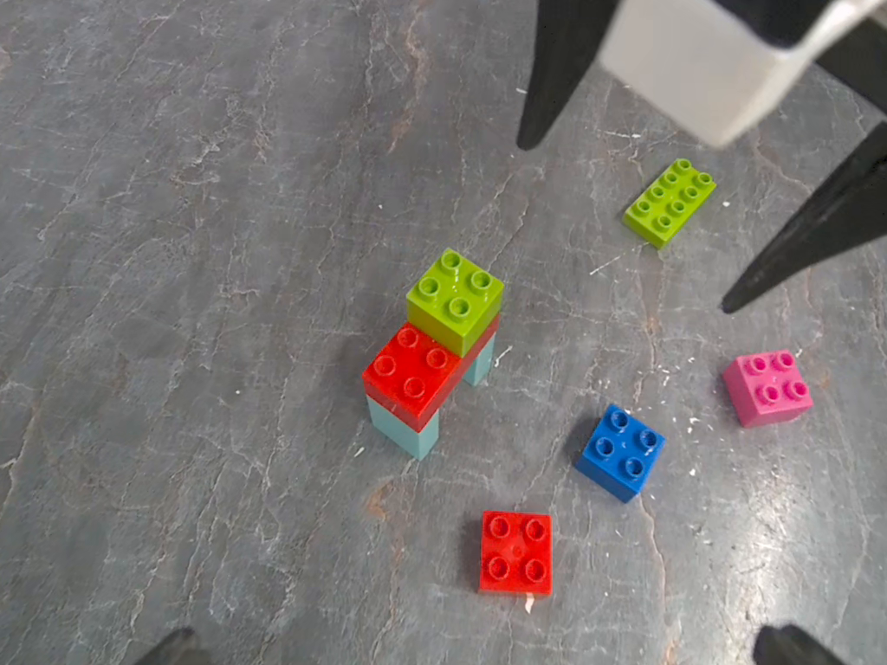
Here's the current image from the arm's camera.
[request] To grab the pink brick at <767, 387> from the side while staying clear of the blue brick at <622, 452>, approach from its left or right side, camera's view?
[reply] right
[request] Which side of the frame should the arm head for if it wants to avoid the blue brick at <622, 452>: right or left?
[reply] left
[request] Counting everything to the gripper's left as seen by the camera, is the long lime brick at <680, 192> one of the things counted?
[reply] no
